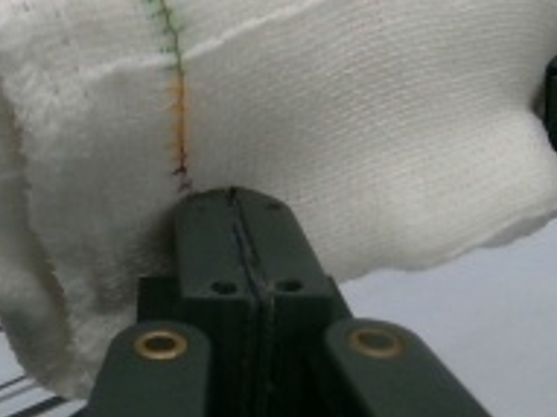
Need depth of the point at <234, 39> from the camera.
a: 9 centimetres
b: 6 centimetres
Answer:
a
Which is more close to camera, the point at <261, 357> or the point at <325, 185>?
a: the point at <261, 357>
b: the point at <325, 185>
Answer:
a
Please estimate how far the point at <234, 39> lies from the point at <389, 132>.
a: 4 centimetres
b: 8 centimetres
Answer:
a
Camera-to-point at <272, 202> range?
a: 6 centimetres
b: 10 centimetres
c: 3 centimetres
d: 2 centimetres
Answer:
b
